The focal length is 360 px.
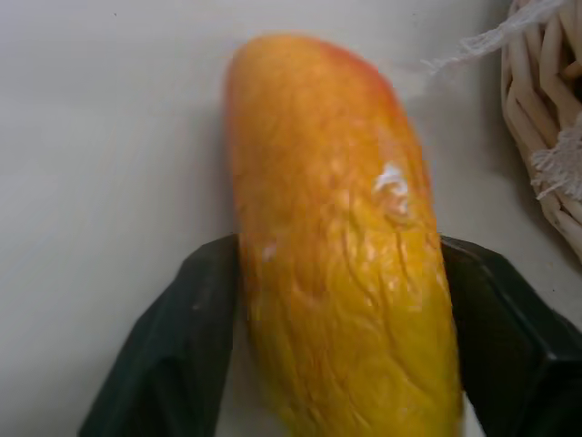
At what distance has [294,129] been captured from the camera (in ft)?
0.230

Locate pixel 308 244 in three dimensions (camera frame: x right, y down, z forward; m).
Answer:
(0.003, 0.004, 0.064)

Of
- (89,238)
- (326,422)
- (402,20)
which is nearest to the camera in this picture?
(326,422)

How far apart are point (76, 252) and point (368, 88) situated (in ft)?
0.279

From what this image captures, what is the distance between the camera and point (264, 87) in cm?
7.6

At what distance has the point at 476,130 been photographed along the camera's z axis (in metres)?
0.130

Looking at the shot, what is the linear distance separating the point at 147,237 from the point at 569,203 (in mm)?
129

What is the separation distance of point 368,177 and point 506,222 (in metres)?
0.085

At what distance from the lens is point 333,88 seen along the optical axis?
0.073m

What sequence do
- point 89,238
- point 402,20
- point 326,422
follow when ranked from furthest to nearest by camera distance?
point 402,20, point 89,238, point 326,422

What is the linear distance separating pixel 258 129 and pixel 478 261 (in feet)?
0.168

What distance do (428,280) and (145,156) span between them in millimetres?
84

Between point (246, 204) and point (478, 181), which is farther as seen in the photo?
point (478, 181)

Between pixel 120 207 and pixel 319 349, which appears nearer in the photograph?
pixel 319 349

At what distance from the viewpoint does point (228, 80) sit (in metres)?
0.088

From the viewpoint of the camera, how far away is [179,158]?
0.352ft

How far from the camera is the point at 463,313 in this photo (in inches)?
2.83

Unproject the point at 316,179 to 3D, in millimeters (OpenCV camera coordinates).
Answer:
(5, -7, 66)

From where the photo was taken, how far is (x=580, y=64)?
4.10 inches

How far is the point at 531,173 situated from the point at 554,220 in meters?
0.018

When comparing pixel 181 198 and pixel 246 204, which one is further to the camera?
pixel 181 198

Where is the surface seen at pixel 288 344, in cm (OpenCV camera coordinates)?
(0.0, 2.3, 6.4)

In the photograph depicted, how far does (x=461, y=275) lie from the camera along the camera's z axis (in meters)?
0.072
